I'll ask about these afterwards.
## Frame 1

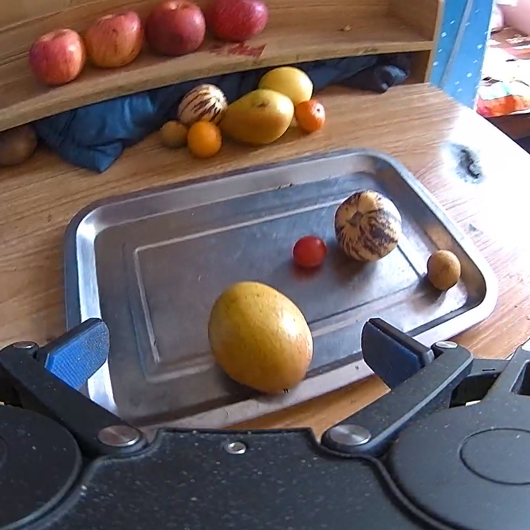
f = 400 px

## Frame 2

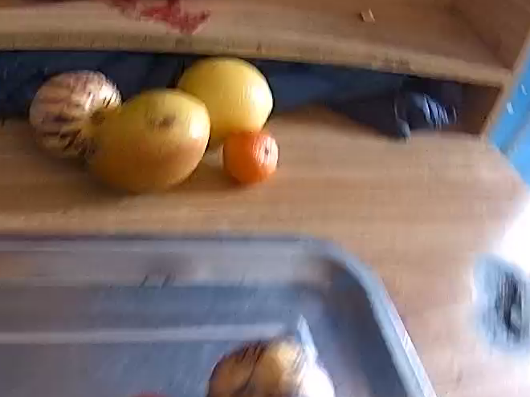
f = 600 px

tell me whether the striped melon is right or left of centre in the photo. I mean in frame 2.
left
